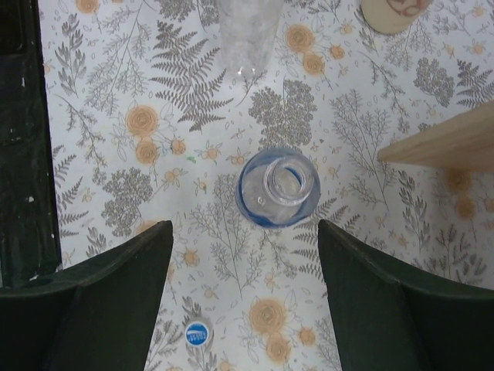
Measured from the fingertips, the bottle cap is 25.5 cm away.
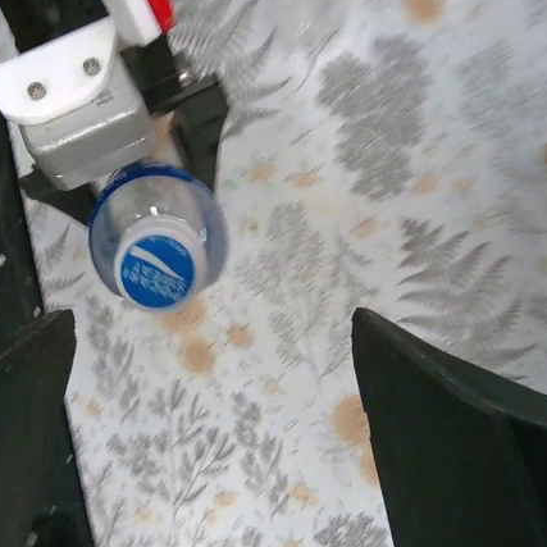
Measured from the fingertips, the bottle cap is 2.7 cm away.
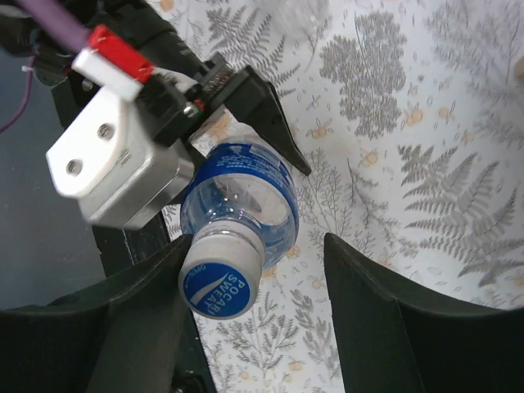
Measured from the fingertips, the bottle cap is 4.0 cm away.
